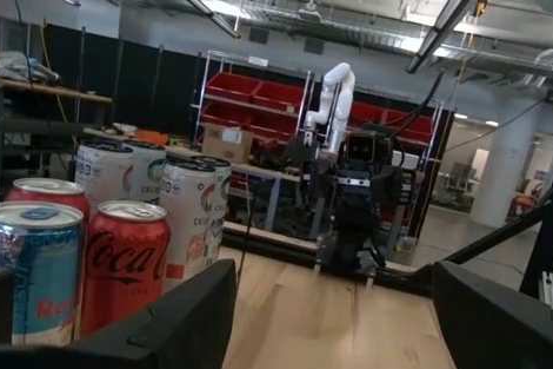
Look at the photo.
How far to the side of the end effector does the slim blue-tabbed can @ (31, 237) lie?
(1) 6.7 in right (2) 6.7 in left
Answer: 2
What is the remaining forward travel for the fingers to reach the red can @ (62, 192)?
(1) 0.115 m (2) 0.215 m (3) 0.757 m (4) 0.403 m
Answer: 2
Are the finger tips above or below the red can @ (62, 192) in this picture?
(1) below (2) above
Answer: 1
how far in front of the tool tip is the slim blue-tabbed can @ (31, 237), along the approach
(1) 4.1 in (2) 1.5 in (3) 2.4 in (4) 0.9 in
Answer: 1
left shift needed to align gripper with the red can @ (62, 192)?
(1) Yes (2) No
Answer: 1
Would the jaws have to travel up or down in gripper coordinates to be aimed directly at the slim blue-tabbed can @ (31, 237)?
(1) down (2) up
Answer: 1
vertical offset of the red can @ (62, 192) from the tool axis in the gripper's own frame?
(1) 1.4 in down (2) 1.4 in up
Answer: 1
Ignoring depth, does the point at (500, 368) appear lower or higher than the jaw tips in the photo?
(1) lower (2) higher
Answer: 1
